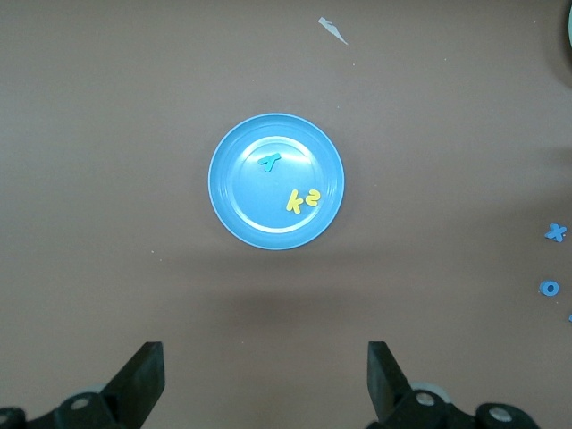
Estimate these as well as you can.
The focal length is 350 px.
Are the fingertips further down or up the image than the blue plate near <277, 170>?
Down.
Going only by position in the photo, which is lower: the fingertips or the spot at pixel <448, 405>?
The spot at pixel <448, 405>.
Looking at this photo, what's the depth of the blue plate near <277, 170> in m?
Roughly 0.520 m.
